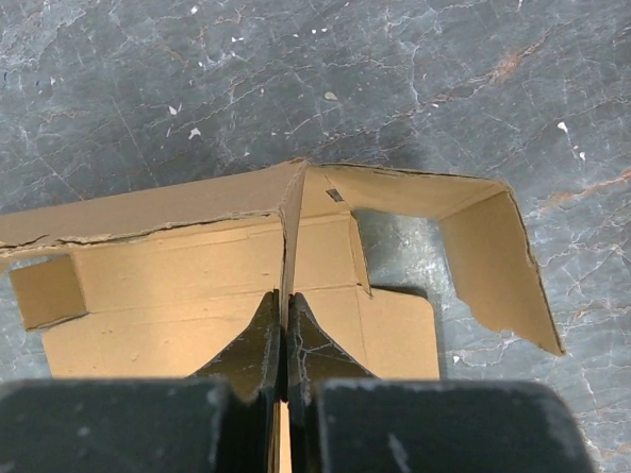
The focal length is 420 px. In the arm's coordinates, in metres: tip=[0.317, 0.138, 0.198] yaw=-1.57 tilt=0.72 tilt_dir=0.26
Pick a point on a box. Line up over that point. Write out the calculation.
Box: at (161, 271)
Going straight down, the gripper lands at: (338, 233)
Gap right in the picture ~ -0.152 m
Gap up in the picture ~ -0.038 m
Picture right, in the arm's axes = (cos(yaw), sin(yaw)) = (cos(-1.57), sin(-1.57)) = (0.001, -1.000)
Picture up, in the arm's axes = (-sin(yaw), cos(yaw)) = (1.000, 0.001)
Move = gap right * picture right + gap up * picture up = -0.152 * (0.001, -1.000) + (-0.038) * (1.000, 0.001) = (-0.038, 0.152) m
New position = tip + move = (0.317, 0.138) + (-0.038, 0.152) = (0.279, 0.290) m
Length of the move = sqrt((-0.038)**2 + 0.152**2) = 0.157 m
Lined up already (within 0.02 m)? 0.157 >= 0.02, so no
